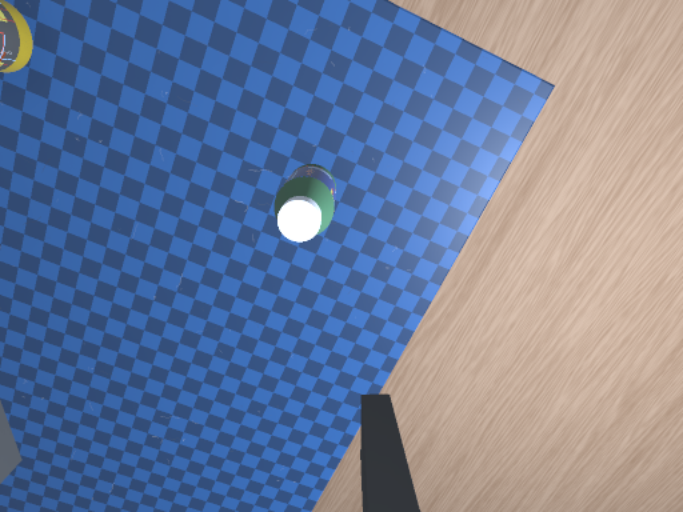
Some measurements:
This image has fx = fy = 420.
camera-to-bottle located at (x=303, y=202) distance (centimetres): 28.2
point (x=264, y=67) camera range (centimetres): 36.2
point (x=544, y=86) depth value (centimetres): 36.5
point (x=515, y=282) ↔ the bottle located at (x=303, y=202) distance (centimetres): 94.7
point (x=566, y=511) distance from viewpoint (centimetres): 137.4
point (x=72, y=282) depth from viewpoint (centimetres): 43.5
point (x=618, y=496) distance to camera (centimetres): 134.9
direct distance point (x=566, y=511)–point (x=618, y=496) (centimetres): 17.0
